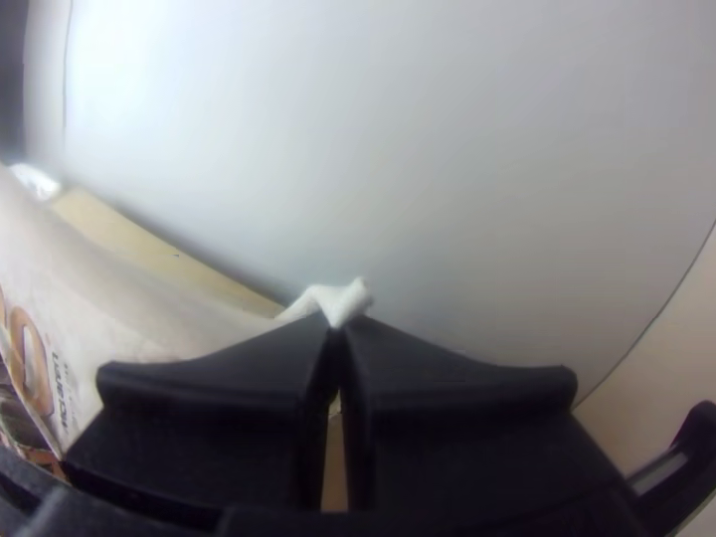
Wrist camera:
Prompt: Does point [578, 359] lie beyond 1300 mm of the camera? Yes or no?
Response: No.

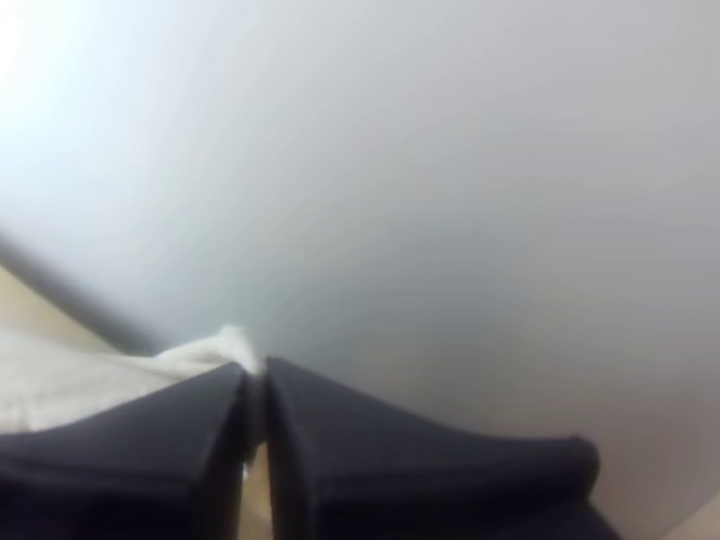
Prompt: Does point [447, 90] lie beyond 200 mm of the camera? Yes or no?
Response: Yes.

